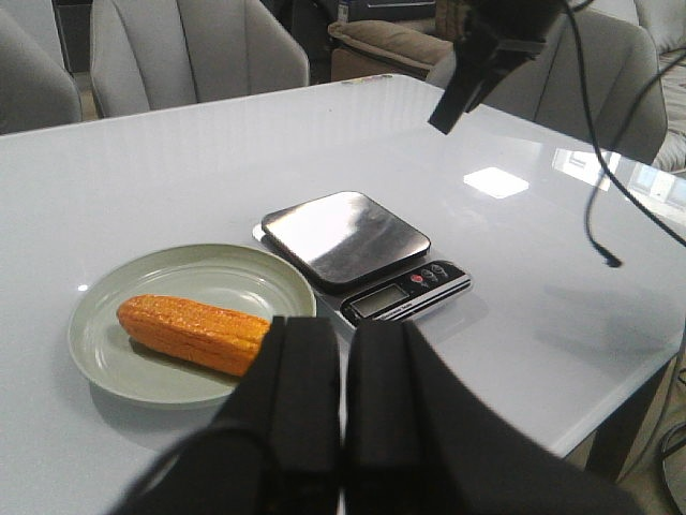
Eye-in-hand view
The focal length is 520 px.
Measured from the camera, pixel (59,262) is 0.54 metres away.
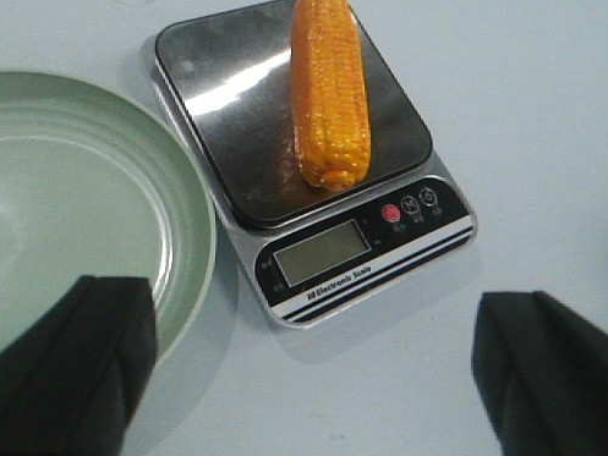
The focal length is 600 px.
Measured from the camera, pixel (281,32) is 0.38 metres away.
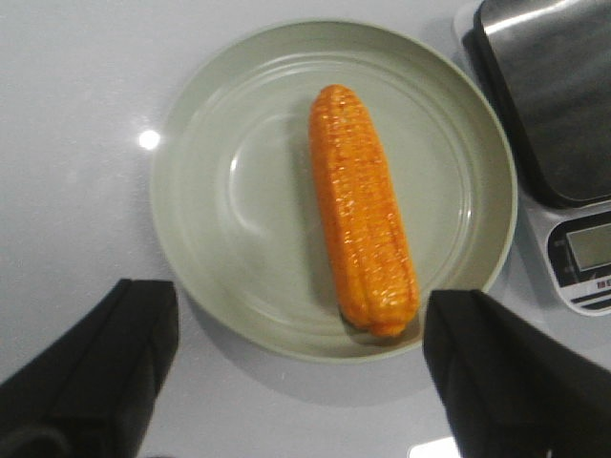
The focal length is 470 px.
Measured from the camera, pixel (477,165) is 0.28 metres away.
